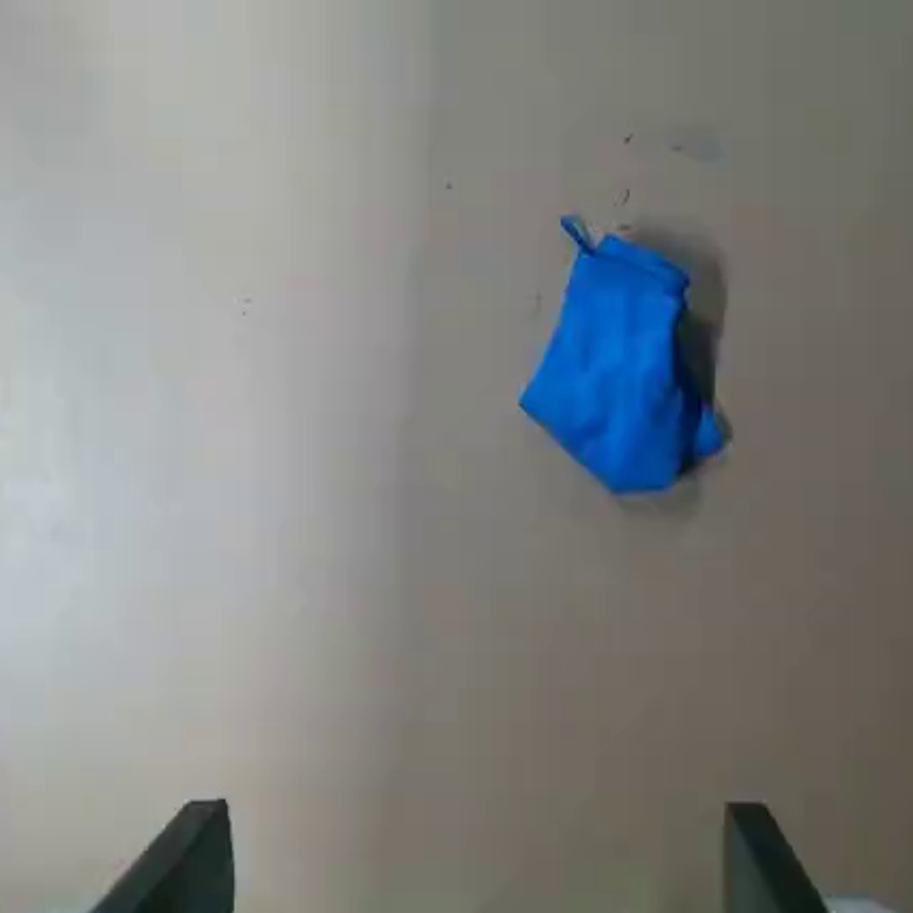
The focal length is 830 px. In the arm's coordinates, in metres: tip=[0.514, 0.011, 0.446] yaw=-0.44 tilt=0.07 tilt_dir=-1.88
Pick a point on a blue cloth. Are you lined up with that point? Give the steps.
Blue cloth: at (609, 392)
Where the gripper would land: (513, 478)
Error right in the image: about 0.064 m
Error up in the image: about 0.062 m
Image right, in the arm's axes = (cos(yaw), sin(yaw)) = (cos(-0.44), sin(-0.44)) = (0.905, -0.426)
Image up, in the arm's axes = (-sin(yaw), cos(yaw)) = (0.426, 0.905)
Move = error right * image right + error up * image up = 0.064 * (0.905, -0.426) + 0.062 * (0.426, 0.905) = (0.084, 0.029) m
Target = tip + move = (0.514, 0.011) + (0.084, 0.029) = (0.598, 0.040) m
Length of the move = sqrt(0.084^2 + 0.029^2) = 0.089 m
Lined up (within 0.02 m)? 0.089 >= 0.02, so no
